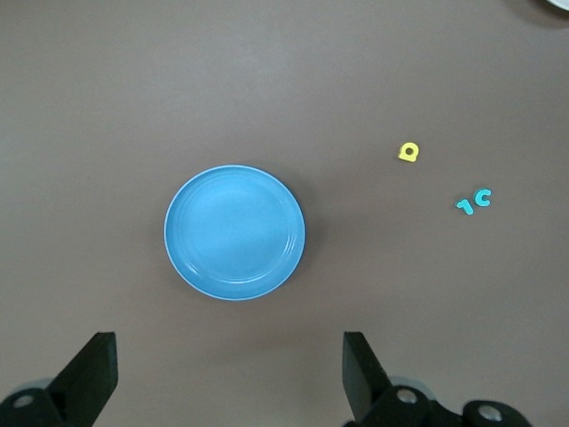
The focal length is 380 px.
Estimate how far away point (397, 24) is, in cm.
50.6
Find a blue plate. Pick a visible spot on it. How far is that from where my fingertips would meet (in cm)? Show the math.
Where the fingertips would meet: at (231, 339), depth ≈ 16.4 cm
Blue plate: at (234, 224), depth ≈ 55.7 cm
Forward = object depth − fingertip depth = 55.7 − 16.4 = 39.3 cm
Right of the fingertips ≈ -2.1 cm
Down from the fingertips ≈ -1.9 cm
Straight-line distance = √(forward² + right² + down²) = √(39.3² + (-2.1)² + (-1.9)²) = 39.4 cm
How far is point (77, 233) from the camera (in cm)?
56.8
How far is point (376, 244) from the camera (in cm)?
56.4
